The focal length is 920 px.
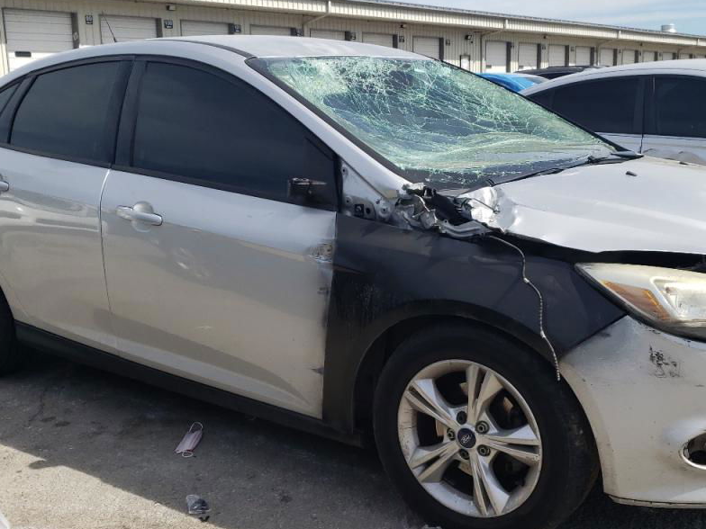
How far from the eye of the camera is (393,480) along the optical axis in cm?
322

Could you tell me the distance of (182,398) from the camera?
457 cm

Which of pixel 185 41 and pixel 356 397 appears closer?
pixel 356 397

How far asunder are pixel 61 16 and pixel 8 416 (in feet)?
76.0

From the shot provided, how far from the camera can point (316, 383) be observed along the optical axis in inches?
132

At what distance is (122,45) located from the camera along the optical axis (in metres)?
4.29

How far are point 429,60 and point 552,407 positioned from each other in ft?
7.42

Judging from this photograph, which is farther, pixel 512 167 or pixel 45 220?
pixel 45 220

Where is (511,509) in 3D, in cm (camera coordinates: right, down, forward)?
(51, 79, 293)

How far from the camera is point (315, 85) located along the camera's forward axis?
3682mm

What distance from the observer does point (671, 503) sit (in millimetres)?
2755

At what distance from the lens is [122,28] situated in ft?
87.2

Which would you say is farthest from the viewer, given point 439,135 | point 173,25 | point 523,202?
point 173,25

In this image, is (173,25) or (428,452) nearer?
(428,452)

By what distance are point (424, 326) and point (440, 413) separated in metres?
0.30

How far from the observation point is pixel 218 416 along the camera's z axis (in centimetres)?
433

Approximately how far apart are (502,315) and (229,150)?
1402 millimetres

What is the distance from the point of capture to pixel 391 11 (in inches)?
1251

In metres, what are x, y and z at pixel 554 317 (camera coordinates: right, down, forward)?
(0.61, 0.16, 2.76)

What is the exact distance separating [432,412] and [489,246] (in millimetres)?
584

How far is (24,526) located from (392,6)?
30175 mm

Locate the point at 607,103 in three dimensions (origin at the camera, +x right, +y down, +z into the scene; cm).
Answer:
(197, -124, 714)

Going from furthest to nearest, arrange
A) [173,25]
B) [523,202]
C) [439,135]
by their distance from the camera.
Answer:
[173,25], [439,135], [523,202]
